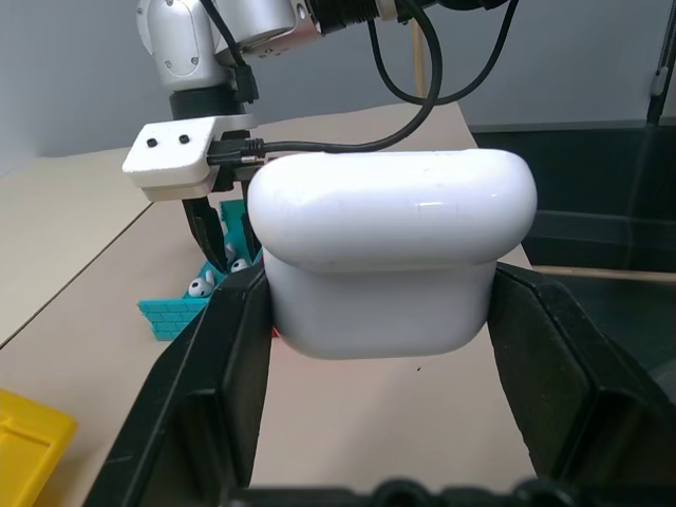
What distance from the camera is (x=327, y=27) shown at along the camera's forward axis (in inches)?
10.45

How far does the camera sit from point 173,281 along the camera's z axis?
334mm

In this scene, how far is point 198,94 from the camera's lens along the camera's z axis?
0.261 metres

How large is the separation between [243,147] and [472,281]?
7.43 inches

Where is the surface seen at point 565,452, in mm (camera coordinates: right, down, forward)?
(36, 31, 65)

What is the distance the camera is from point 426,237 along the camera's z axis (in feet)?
0.230

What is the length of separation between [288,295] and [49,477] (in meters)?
0.198

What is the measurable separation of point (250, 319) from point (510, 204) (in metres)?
0.049

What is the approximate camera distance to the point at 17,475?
0.555 ft

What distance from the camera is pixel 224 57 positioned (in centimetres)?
25.7

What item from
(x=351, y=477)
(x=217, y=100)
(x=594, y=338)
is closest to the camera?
(x=594, y=338)

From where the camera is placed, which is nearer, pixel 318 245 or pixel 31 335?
pixel 318 245

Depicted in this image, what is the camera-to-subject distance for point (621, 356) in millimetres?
61

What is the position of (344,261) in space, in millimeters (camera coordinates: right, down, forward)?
(1, 1, 73)

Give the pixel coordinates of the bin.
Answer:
(26,444)

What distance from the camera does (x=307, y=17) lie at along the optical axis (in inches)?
10.10

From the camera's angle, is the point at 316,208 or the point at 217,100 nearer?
the point at 316,208

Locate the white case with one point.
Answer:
[386, 248]

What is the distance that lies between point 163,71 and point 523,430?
275mm
